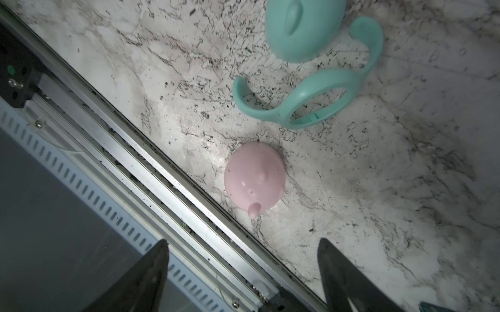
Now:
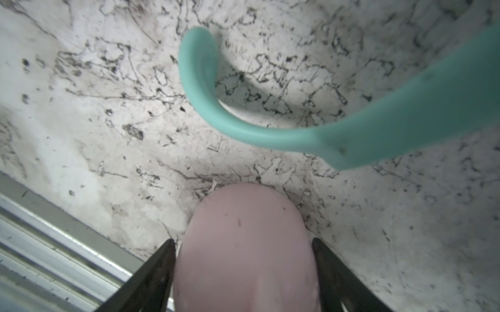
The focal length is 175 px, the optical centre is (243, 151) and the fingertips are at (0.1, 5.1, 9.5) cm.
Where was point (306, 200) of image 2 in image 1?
[280, 152]
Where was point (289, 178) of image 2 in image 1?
[272, 141]
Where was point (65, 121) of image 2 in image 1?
[176, 108]
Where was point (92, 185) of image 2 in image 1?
[180, 139]
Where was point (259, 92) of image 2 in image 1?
[260, 101]
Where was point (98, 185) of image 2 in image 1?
[183, 139]
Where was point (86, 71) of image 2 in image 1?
[190, 88]
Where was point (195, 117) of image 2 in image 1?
[233, 110]
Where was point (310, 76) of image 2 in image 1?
[281, 96]
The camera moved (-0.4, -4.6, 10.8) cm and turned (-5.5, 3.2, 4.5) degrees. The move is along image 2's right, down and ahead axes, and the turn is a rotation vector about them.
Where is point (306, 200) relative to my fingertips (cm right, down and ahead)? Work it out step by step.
Match in image 1: (280, 152)
Lens distortion: small
Without the rotation = (280, 152) rotated by (5.5, -3.2, -4.5) degrees = (269, 133)
Parallax in y = 133 − 200 = -67 px
Pixels from centre = 133 − 151 = -18 px
Depth = (focal length × move down − pixels from centre × move ahead) ÷ parallax = (175 × (-4.6) − (-18) × 10.8) ÷ (-67) = (-805 − (-194.4)) ÷ (-67) = -610.6 ÷ (-67) = 9.1 cm
Right of the camera ≈ 3.3 cm
Down from the camera ≈ 2.4 cm
From the fingertips = (right, down, depth) − fingertips = (3.3, 2.4, 9.1) − (0.1, 5.1, 9.5) = (3.2, -2.7, -0.4) cm
Would closing now pinch that exact spot? no
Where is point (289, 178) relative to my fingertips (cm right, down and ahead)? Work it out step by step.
Match in image 1: (272, 141)
Lens distortion: small
Without the rotation = (272, 141) rotated by (5.5, -3.2, -4.5) degrees = (261, 122)
Parallax in y = 122 − 178 = -56 px
Pixels from centre = 122 − 151 = -29 px
Depth = (focal length × move down − pixels from centre × move ahead) ÷ parallax = (175 × (-4.6) − (-29) × 10.8) ÷ (-56) = (-805 − (-313.2)) ÷ (-56) = -491.8 ÷ (-56) = 8.8 cm
Right of the camera = (x − centre x) × depth ÷ focal length = (289 − 243) × 8.8 ÷ 175 = 2.3 cm
Down from the camera = (y − centre y) × depth ÷ focal length = (178 − 151) × 8.8 ÷ 175 = 1.4 cm
From the fingertips = (right, down, depth) − fingertips = (2.3, 1.4, 8.8) − (0.1, 5.1, 9.5) = (2.2, -3.7, -0.7) cm
Would closing now pinch that exact spot? no
